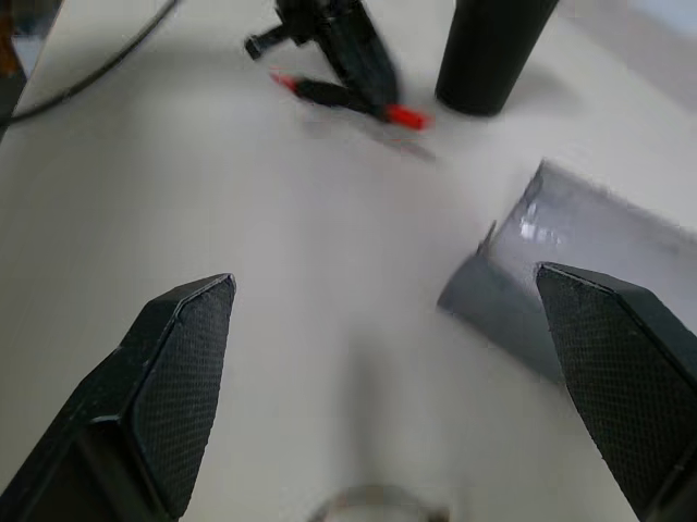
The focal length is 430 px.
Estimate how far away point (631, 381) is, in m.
0.068
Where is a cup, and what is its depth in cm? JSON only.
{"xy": [490, 49], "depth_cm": 30.2}
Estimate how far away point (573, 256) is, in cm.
24.8
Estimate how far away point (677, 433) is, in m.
0.059
